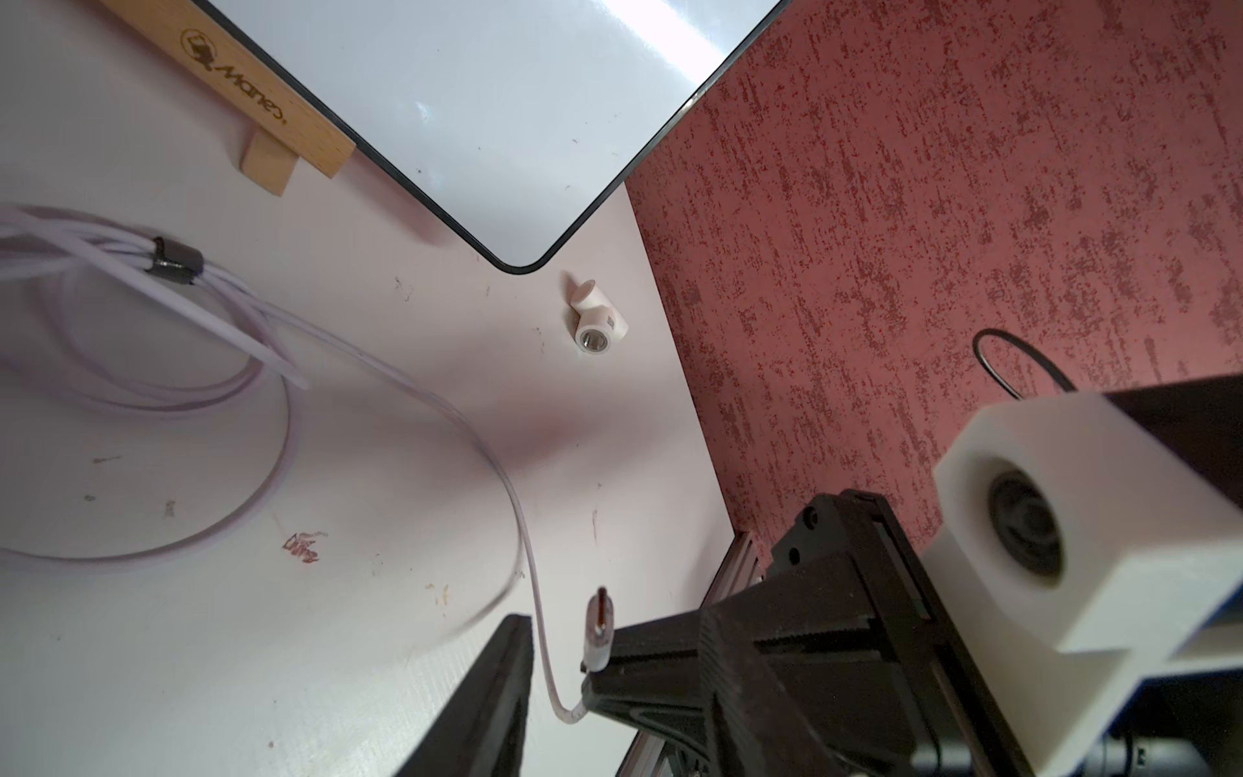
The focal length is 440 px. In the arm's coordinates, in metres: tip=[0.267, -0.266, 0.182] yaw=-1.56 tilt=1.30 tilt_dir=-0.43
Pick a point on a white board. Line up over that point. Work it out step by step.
White board: at (503, 102)
Where the gripper would land: (252, 662)
Gap right in the picture ≈ -0.026 m, after correcting for the viewing angle (in raw pixels, the point is right of the landing spot)
Gap up in the picture ≈ 0.242 m
Picture right, in the arm's axes = (cos(yaw), sin(yaw)) = (cos(-1.56), sin(-1.56)) = (0.011, -1.000)
Picture up, in the arm's axes = (-sin(yaw), cos(yaw)) = (1.000, 0.011)
Move = gap right × picture right + gap up × picture up = -0.026 × (0.011, -1.000) + 0.242 × (1.000, 0.011) = (0.242, 0.029) m
Goal = tip + move = (0.267, -0.266) + (0.242, 0.029) = (0.509, -0.237) m
Distance to move = √(0.242² + 0.029²) = 0.244 m
Lined up before the move (within 0.02 m)? 0.244 ≥ 0.02, so no
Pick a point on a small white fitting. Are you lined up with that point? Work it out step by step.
Small white fitting: at (595, 324)
Where the gripper would land: (252, 662)
Gap right in the picture ≈ 0.175 m
Gap up in the picture ≈ 0.280 m
Picture right, in the arm's axes = (cos(yaw), sin(yaw)) = (cos(-1.56), sin(-1.56)) = (0.011, -1.000)
Picture up, in the arm's axes = (-sin(yaw), cos(yaw)) = (1.000, 0.011)
Move = gap right × picture right + gap up × picture up = 0.175 × (0.011, -1.000) + 0.280 × (1.000, 0.011) = (0.282, -0.172) m
Goal = tip + move = (0.267, -0.266) + (0.282, -0.172) = (0.549, -0.438) m
Distance to move = √(0.282² + (-0.172)²) = 0.330 m
Lined up (within 0.02 m)? 0.330 ≥ 0.02, so no
